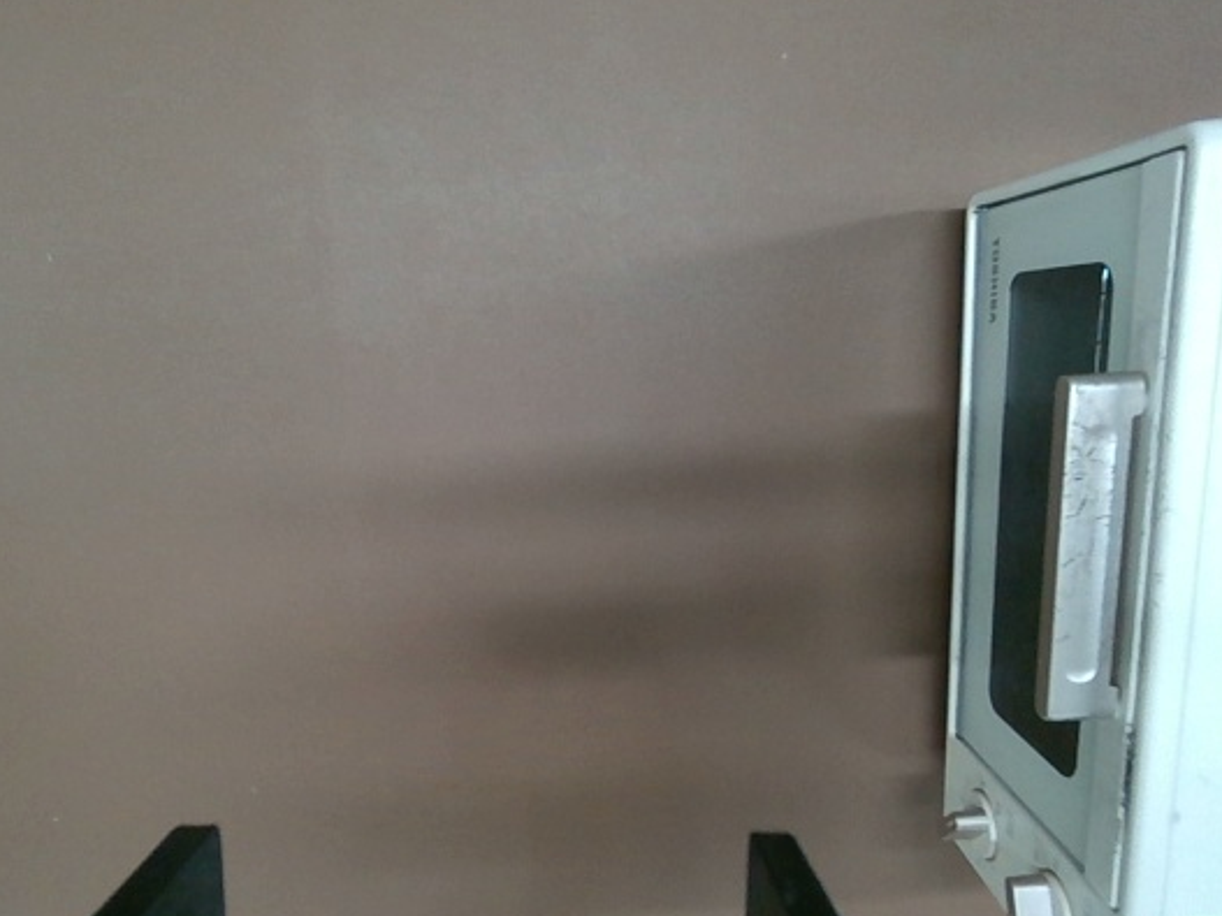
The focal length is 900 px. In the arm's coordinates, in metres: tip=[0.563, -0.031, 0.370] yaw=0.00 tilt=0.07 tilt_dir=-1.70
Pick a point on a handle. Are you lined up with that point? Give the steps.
Handle: pixel (1095, 409)
Spot straight below the gripper: (549, 488)
Gap right in the image: about 0.205 m
Gap up in the image: about 0.057 m
Image right, in the arm's axes = (cos(yaw), sin(yaw)) = (cos(0.00), sin(0.00)) = (1.000, 0.000)
Image up, in the arm's axes = (-sin(yaw), cos(yaw)) = (0.000, 1.000)
Move = gap right * image right + gap up * image up = 0.205 * (1.000, 0.000) + 0.057 * (0.000, 1.000) = (0.205, 0.057) m
Target = tip + move = (0.563, -0.031) + (0.205, 0.057) = (0.768, 0.026) m
Length of the move = sqrt(0.205^2 + 0.057^2) = 0.213 m
Lined up (within 0.02 m)? 0.213 >= 0.02, so no
